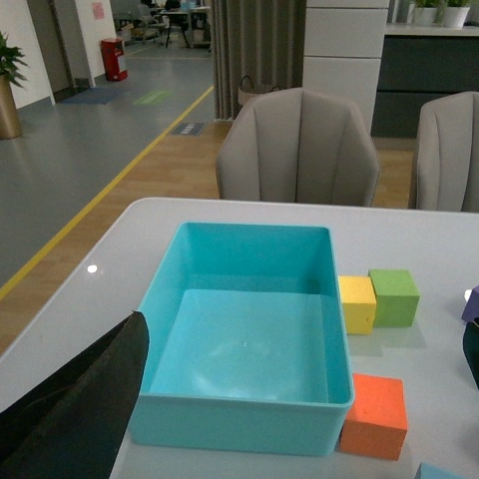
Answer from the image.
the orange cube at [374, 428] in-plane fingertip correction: 98 mm right, 285 mm down
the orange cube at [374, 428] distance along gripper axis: 172 mm
